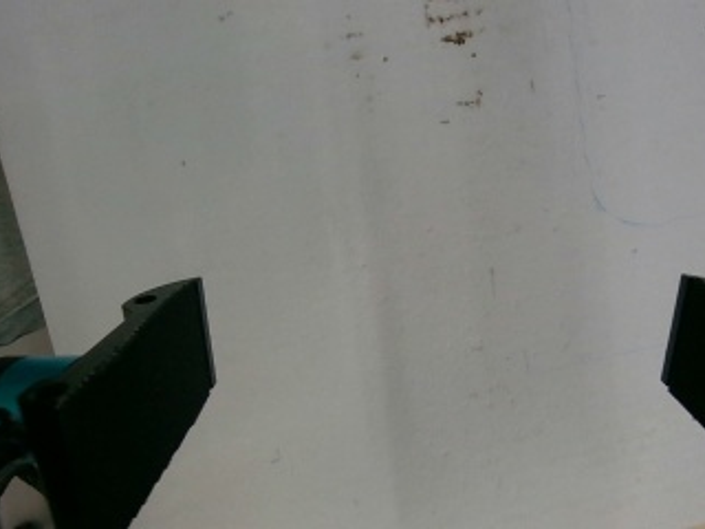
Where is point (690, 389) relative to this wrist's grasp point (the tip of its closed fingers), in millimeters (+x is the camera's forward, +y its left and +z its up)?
(-25, -48, -17)

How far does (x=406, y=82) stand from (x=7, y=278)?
249 mm

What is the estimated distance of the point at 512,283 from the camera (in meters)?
0.261

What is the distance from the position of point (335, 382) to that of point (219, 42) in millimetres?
187

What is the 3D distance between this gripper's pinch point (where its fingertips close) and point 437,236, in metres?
0.151

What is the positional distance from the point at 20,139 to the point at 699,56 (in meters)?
0.361

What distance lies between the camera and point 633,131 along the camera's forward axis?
0.254 m

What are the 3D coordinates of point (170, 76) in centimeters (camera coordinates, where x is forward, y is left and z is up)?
(24.7, 9.1, 9.5)

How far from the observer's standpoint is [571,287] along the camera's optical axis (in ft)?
0.861

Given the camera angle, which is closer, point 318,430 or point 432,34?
point 432,34

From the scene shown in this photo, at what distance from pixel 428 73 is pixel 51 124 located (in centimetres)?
19.3

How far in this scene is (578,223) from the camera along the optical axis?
0.850 feet

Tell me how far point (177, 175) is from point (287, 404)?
0.443 ft

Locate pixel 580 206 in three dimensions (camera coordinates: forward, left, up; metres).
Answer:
(0.258, -0.127, 0.033)

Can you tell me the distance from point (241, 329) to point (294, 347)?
30 mm

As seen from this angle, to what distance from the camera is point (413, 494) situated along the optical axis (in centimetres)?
27.3

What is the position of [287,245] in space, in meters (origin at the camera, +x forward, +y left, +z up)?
(0.257, 0.034, 0.010)

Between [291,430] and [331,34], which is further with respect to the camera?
[291,430]

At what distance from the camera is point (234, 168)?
0.253 meters

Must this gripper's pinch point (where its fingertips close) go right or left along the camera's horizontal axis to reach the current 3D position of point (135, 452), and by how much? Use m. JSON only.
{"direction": "left", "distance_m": 0.049}

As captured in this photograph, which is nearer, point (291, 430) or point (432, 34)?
point (432, 34)

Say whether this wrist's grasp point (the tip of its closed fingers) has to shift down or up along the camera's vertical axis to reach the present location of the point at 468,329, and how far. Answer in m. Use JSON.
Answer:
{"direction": "down", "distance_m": 0.030}

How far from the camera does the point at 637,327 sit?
0.871 ft

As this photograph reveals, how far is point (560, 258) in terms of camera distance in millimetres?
261

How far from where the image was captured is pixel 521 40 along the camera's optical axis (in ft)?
0.812
